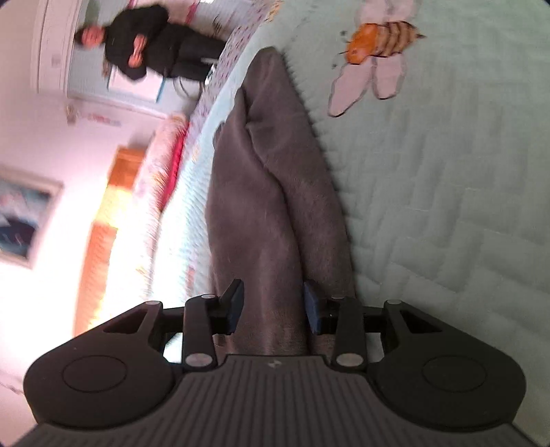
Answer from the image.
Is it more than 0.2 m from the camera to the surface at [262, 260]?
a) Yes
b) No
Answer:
b
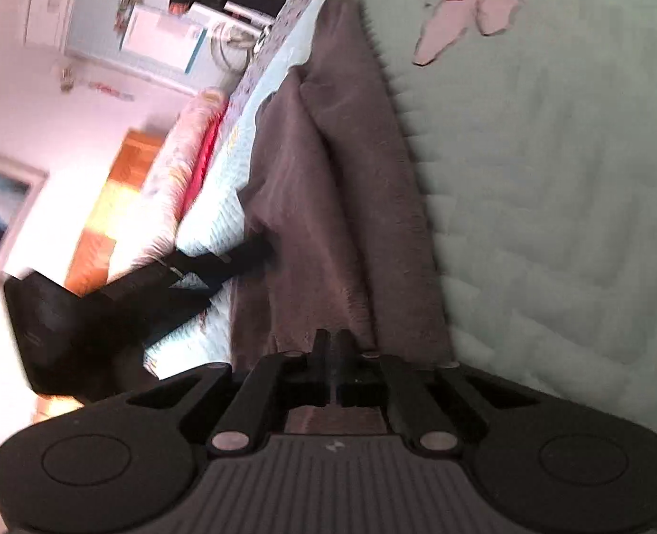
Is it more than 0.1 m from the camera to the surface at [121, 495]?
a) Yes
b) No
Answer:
b
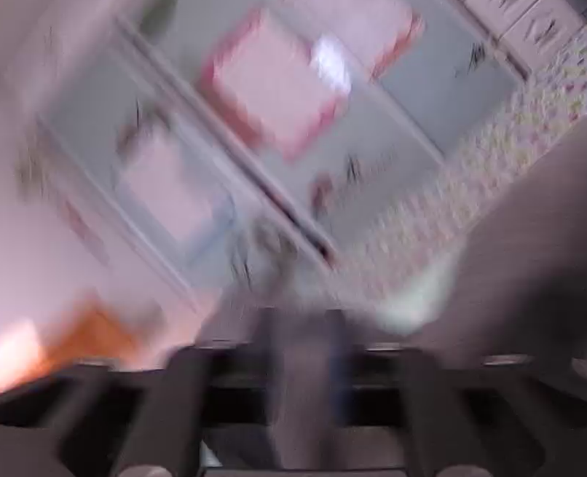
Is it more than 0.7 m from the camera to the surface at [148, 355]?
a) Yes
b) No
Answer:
a
